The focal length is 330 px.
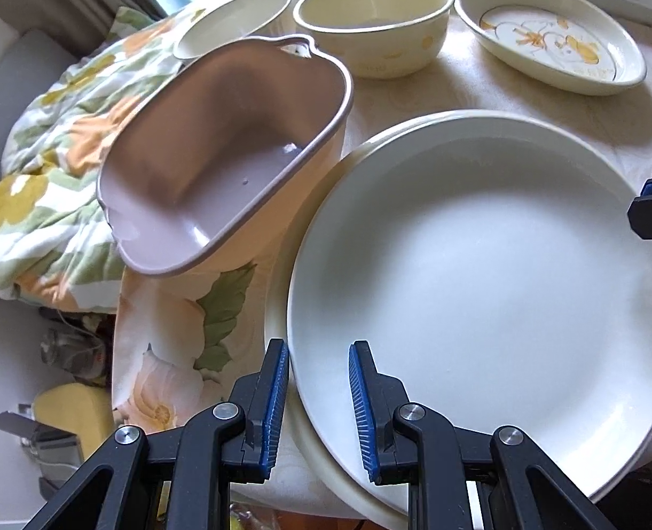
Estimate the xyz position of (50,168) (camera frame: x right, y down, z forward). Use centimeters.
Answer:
(-65.2, -23.2, 54.9)

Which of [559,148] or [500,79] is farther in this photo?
[500,79]

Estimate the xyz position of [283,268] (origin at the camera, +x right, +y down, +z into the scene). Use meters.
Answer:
(-0.017, 0.001, 0.135)

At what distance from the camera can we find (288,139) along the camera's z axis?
0.667 ft

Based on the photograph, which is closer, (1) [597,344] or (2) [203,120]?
(1) [597,344]

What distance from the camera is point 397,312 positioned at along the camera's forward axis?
13.5 centimetres

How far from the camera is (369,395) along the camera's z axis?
86mm

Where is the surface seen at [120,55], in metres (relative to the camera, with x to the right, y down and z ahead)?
(-0.647, -0.668, 0.729)

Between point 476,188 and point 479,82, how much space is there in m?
0.10

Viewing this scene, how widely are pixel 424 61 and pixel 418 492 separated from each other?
222 mm

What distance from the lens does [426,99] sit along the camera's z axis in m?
0.19

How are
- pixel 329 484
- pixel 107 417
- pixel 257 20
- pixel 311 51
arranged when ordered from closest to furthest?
1. pixel 329 484
2. pixel 311 51
3. pixel 257 20
4. pixel 107 417

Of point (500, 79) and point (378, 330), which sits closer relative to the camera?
point (378, 330)

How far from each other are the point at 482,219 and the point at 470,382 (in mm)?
72

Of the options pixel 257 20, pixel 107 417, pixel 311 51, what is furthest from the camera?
pixel 107 417

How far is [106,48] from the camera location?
2.892 ft

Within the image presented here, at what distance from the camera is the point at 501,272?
129mm

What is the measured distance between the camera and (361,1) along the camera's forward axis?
0.634 ft

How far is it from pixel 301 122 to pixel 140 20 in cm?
135.5

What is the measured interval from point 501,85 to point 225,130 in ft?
0.65

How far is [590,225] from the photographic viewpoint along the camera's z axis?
0.12 m

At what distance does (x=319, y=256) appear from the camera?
135mm

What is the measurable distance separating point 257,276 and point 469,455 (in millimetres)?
139
